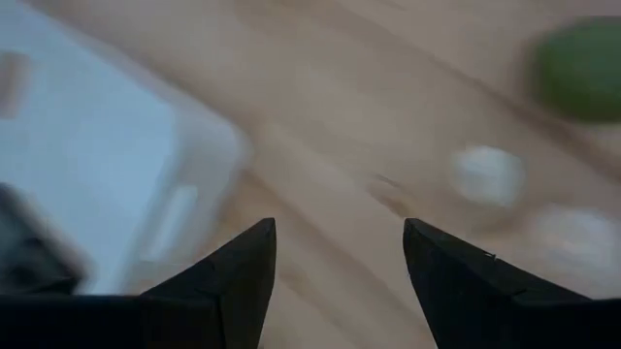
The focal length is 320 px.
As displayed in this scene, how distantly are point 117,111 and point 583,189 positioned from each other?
324 mm

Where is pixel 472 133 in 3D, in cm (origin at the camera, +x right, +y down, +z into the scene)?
(9.5, -2.6, 18.8)

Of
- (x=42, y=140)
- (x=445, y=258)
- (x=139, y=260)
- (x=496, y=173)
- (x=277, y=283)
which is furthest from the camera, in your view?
(x=42, y=140)

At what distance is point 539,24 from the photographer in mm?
175

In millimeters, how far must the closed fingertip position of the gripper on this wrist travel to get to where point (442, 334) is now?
43

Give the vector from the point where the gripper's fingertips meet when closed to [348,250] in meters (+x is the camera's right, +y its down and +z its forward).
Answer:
(0.014, 0.032, 0.108)

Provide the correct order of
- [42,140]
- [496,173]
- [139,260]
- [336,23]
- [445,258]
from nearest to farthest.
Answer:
[445,258]
[496,173]
[139,260]
[336,23]
[42,140]

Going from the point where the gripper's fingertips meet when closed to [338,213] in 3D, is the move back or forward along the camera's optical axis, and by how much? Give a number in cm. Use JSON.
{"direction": "forward", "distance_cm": 10.9}

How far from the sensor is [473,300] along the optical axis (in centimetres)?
6.8

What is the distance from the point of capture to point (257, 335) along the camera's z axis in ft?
0.274

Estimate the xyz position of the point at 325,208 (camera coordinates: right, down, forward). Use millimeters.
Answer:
(8, 23, 221)

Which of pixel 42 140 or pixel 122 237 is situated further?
pixel 42 140

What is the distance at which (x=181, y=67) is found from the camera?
0.258 metres

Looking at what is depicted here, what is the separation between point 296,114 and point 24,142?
240mm

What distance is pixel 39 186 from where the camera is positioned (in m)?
0.258

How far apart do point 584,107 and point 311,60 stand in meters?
0.156

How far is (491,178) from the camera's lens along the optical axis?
168 millimetres

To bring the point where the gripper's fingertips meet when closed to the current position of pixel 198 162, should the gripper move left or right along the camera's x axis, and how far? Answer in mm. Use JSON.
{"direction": "left", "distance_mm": 81}

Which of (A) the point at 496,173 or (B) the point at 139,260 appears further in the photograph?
(B) the point at 139,260

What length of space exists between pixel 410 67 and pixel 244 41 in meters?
0.125

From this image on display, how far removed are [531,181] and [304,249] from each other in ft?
0.488

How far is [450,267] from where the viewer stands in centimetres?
7.6

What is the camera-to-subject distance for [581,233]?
0.170 metres

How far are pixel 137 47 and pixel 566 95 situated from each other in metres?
0.310

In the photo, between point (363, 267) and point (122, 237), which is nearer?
point (363, 267)

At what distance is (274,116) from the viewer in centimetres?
23.2

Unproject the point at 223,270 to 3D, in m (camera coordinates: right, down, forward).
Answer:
(-0.019, 0.020, 0.068)
